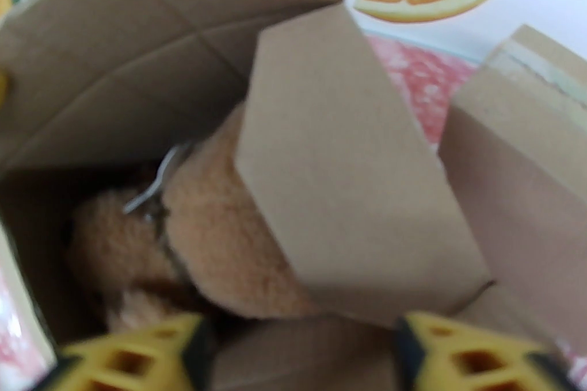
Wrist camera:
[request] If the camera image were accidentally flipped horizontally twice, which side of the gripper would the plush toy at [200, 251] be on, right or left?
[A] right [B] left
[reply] B
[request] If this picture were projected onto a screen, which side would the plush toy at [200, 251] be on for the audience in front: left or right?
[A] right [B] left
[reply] B
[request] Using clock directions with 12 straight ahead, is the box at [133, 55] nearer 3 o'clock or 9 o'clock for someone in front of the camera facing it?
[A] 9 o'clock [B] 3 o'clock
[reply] B
